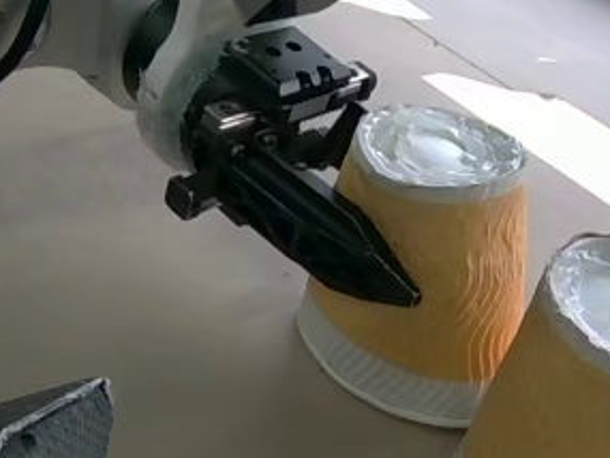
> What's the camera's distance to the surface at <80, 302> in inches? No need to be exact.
around 12 inches
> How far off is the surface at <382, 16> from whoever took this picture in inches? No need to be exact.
around 22 inches
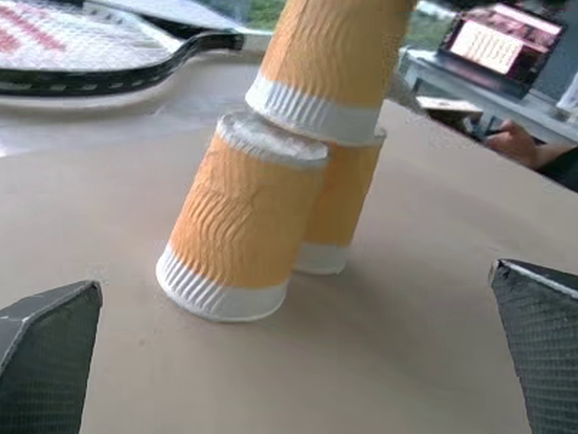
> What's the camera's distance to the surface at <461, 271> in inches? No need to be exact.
around 15 inches
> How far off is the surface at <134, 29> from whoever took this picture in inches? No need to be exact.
around 21 inches
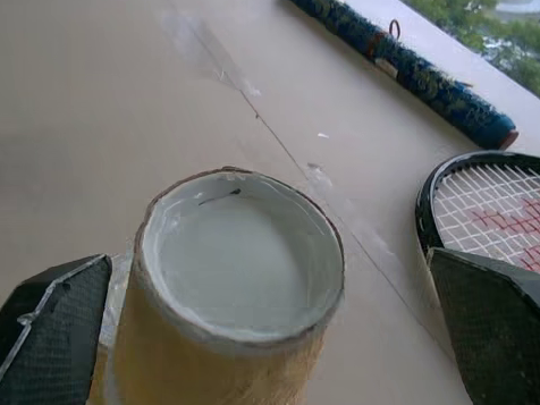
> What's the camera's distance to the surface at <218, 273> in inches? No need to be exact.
around 4 inches
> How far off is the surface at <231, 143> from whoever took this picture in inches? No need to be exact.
around 16 inches
